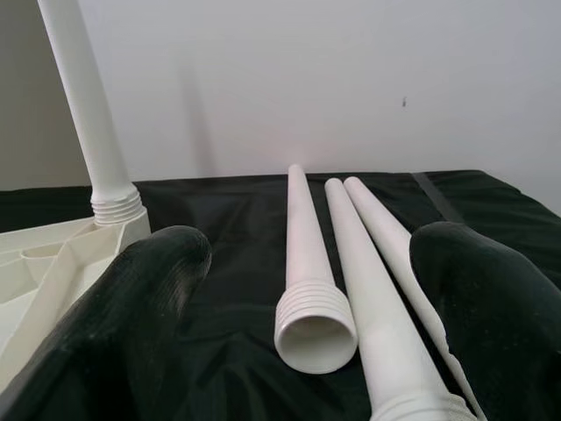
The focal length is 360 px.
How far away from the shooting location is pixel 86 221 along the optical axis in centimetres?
37.4

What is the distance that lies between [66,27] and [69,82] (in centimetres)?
4.6

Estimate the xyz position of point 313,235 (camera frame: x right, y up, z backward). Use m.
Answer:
(0.031, -0.029, -0.342)

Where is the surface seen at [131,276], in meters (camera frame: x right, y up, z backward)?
(-0.028, -0.013, -0.066)

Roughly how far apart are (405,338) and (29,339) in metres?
0.246

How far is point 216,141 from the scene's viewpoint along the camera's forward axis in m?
0.578

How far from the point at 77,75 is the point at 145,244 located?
325 mm

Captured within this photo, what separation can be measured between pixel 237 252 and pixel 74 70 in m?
0.238

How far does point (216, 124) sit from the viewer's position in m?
0.571

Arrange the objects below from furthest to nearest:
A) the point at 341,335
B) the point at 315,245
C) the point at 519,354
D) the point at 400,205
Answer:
1. the point at 400,205
2. the point at 315,245
3. the point at 341,335
4. the point at 519,354

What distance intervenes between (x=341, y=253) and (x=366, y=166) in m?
0.258

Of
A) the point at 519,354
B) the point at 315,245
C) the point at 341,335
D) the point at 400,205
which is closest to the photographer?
the point at 519,354

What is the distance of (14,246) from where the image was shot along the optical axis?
1.159 ft

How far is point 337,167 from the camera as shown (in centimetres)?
56.2

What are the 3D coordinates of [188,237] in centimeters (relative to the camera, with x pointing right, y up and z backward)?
(-2.3, -0.8, -8.7)

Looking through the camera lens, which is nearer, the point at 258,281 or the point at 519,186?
the point at 258,281

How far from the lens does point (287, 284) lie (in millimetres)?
268

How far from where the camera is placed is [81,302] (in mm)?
62

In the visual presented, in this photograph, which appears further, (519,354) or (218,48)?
(218,48)

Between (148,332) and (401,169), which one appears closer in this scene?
(148,332)

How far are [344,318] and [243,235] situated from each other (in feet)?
0.773

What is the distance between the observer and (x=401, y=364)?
0.184 m

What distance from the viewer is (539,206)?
0.481m
